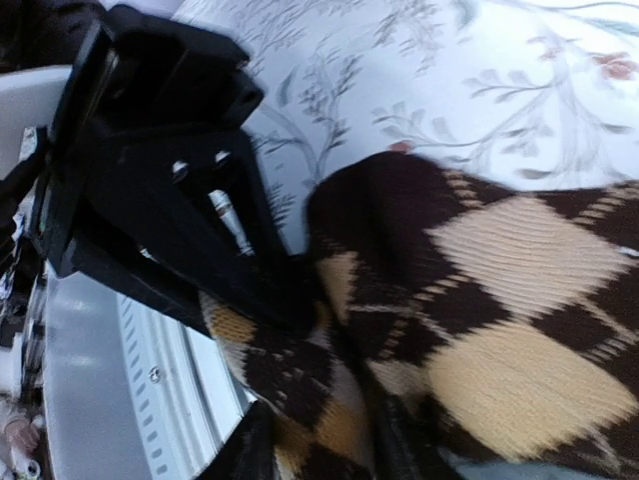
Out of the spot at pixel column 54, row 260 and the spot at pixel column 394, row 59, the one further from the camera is the spot at pixel column 394, row 59.
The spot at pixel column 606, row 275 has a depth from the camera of 61 millimetres.
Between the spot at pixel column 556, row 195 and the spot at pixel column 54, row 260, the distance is 165 millimetres.
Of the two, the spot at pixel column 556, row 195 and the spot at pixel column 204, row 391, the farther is the spot at pixel column 204, row 391.
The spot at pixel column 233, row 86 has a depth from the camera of 107 millimetres.
